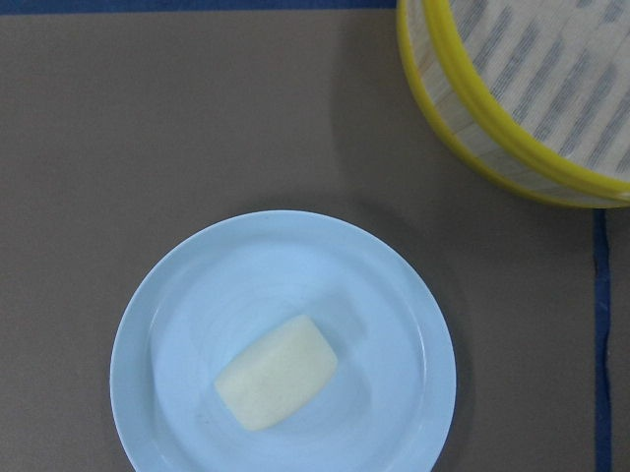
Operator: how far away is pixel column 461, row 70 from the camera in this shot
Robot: 0.200 metres from the camera.
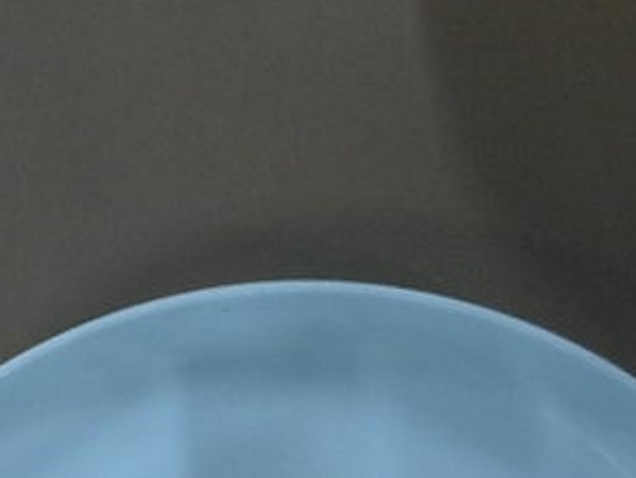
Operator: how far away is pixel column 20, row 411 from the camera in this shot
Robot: 0.154 metres from the camera.
